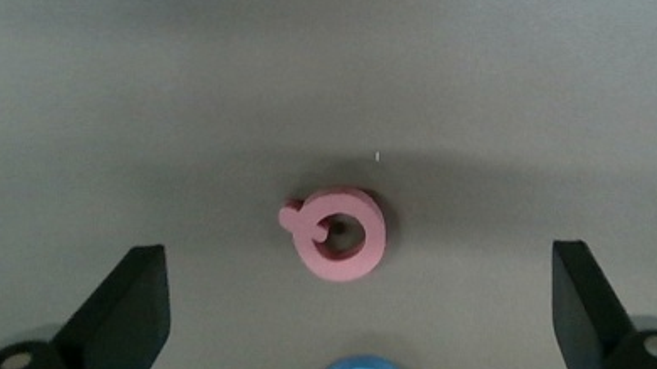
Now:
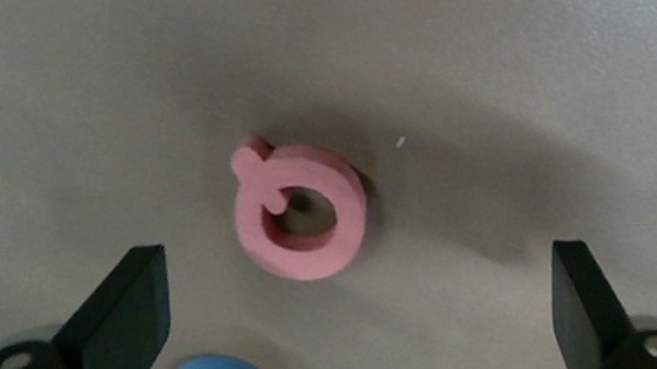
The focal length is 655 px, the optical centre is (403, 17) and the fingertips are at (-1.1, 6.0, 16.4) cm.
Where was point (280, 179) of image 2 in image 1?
[315, 216]
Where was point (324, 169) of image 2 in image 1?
[346, 198]
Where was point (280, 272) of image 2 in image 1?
[338, 278]
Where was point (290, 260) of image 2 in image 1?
[342, 267]
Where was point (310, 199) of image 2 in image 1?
[343, 222]
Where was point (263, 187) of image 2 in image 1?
[307, 227]
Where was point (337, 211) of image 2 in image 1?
[363, 224]
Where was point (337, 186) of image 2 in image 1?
[357, 207]
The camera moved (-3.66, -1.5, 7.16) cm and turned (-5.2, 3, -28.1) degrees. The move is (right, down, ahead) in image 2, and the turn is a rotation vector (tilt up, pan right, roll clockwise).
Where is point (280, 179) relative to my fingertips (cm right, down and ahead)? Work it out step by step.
Same point in image 1: (315, 216)
Lens distortion: small
Without the rotation = (315, 216) rotated by (5.2, -3, 28.1) degrees = (214, 85)
Parallax in y = 85 - 179 = -94 px
Pixels from centre = 85 - 17 = 68 px
Depth = (focal length * move down - pixels from centre * move ahead) / parallax = (655 * (-1.5) - 68 * 7.16) / (-94) = (-982.5 - 486.88) / (-94) = -1469.38 / (-94) = 15.6 cm
Right of the camera = (x - centre x) * depth / focal length = (280 - 403) * 15.6 / 655 = -2.9 cm
Down from the camera = (y - centre y) * depth / focal length = (179 - 17) * 15.6 / 655 = 3.9 cm
Offset = (right, down, depth) - fingertips = (-2.9, 3.9, 15.6) - (-1.1, 6.0, 16.4) = (-1.8, -2.1, -0.8) cm
Would closing now pinch that exact spot? no
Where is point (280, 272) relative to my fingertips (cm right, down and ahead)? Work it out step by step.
Same point in image 1: (338, 278)
Lens distortion: small
Without the rotation = (338, 278) rotated by (5.2, -3, 28.1) degrees = (207, 148)
Parallax in y = 148 - 272 = -124 px
Pixels from centre = 148 - 17 = 131 px
Depth = (focal length * move down - pixels from centre * move ahead) / parallax = (655 * (-1.5) - 131 * 7.16) / (-124) = (-982.5 - 937.96) / (-124) = -1920.46 / (-124) = 15.5 cm
Right of the camera = (x - centre x) * depth / focal length = (280 - 403) * 15.5 / 655 = -2.9 cm
Down from the camera = (y - centre y) * depth / focal length = (272 - 17) * 15.5 / 655 = 6.0 cm
Offset = (right, down, depth) - fingertips = (-2.9, 6.0, 15.5) - (-1.1, 6.0, 16.4) = (-1.8, 0.0, -0.9) cm
Would closing now pinch that exact spot? yes
